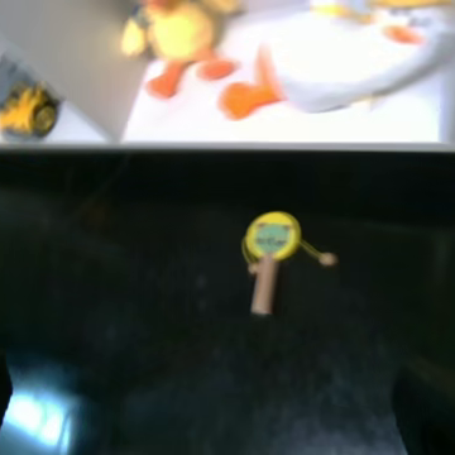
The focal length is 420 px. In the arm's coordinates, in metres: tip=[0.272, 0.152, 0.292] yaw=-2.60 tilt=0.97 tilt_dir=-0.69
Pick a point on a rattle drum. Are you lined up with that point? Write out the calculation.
Rattle drum: at (269, 259)
Spot straight below the gripper: (356, 394)
Gap right in the image ≈ -0.065 m
Gap up in the image ≈ 0.119 m
Image right, in the arm's axes = (cos(yaw), sin(yaw)) = (cos(-2.60), sin(-2.60)) = (-0.857, -0.516)
Image up, in the arm's axes = (-sin(yaw), cos(yaw)) = (0.516, -0.857)
Move = gap right · image right + gap up · image up = -0.065 · (-0.857, -0.516) + 0.119 · (0.516, -0.857) = (0.117, -0.068) m
Target = tip + move = (0.272, 0.152) + (0.117, -0.068) = (0.389, 0.084) m
Distance to move = √(0.117² + (-0.068)²) = 0.135 m
Lined up (within 0.02 m)? 0.135 ≥ 0.02, so no
